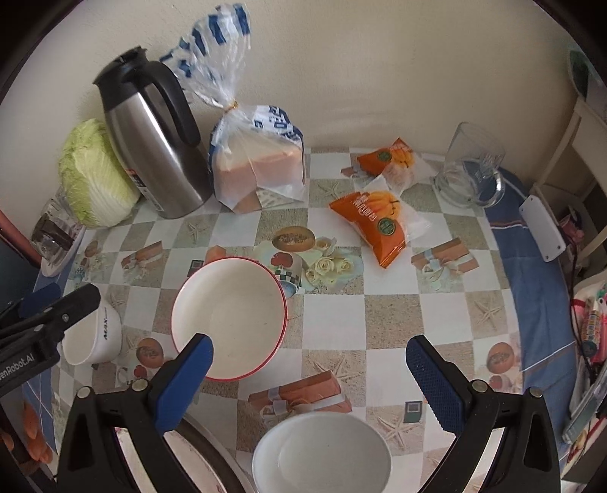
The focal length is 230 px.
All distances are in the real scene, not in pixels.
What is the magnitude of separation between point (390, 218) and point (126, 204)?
43.7 centimetres

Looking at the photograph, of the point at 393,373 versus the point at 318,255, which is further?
the point at 318,255

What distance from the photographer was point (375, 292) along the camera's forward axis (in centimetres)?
25.7

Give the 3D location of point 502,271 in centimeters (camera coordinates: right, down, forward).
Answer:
(28.1, 0.6, 24.9)

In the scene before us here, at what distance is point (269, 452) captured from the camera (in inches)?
6.02

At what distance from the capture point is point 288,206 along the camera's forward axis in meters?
0.322

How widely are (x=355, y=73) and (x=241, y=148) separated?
216 mm

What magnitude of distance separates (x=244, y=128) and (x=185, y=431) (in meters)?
0.320

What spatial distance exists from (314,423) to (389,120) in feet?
1.433

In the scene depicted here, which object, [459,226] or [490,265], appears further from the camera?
[459,226]

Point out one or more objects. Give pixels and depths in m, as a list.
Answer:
- red-rimmed bowl (228, 319): 0.252 m
- bench (334, 311): 0.251 m

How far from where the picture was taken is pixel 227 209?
1.087 ft

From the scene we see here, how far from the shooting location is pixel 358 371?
0.220m

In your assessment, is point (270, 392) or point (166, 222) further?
point (166, 222)

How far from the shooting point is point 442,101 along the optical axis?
0.266 metres

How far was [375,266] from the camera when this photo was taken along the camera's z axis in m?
0.271

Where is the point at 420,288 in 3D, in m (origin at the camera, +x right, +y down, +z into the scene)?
(0.133, 0.025, 0.254)

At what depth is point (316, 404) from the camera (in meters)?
0.208
